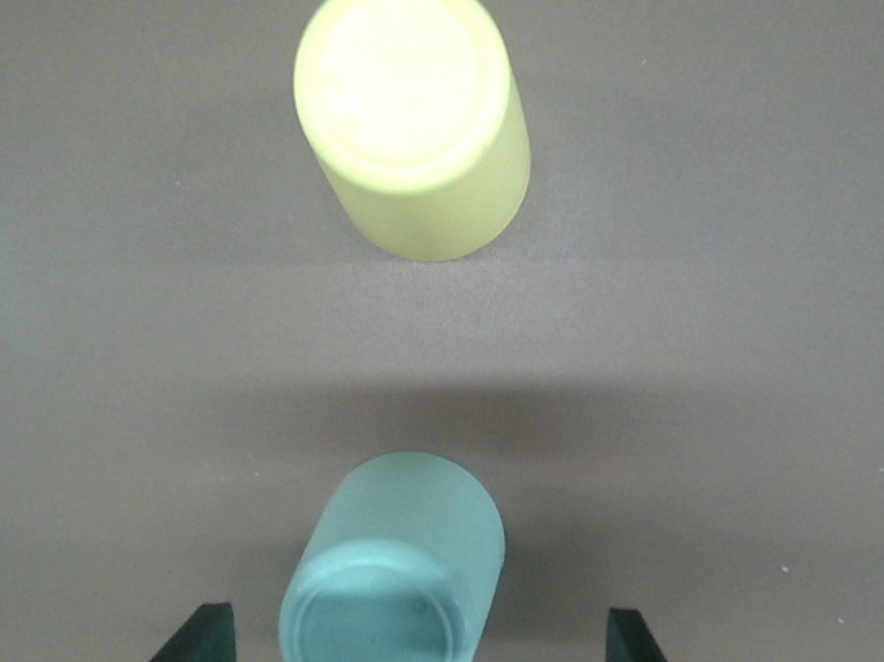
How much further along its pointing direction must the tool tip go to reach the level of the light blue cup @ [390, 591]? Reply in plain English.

7 millimeters or so.

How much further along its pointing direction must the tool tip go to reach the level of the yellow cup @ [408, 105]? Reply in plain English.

12 millimeters or so.

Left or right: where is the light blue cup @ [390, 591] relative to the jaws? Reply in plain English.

Hmm, left.

